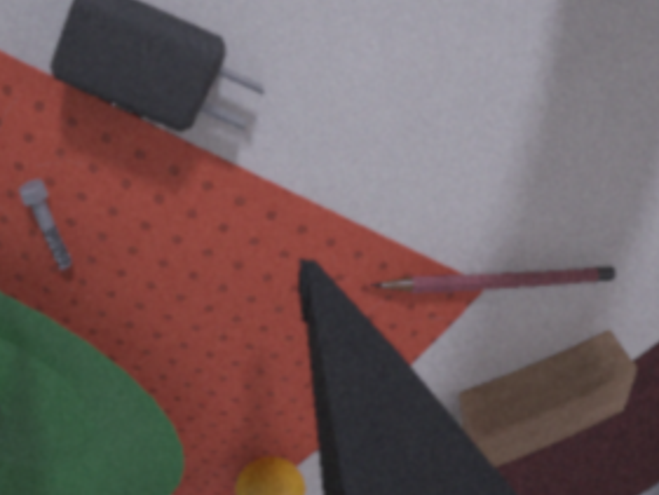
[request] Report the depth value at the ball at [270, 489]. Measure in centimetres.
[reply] The depth is 25.0 centimetres.
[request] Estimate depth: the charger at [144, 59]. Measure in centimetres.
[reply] It's about 12.2 centimetres away.
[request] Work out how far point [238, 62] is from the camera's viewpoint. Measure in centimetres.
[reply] Looks like 14.7 centimetres.
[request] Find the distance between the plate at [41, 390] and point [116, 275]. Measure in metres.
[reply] I get 0.093 metres.
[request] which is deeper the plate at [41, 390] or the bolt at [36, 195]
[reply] It's the plate.
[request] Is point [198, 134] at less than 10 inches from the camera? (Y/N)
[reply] Y
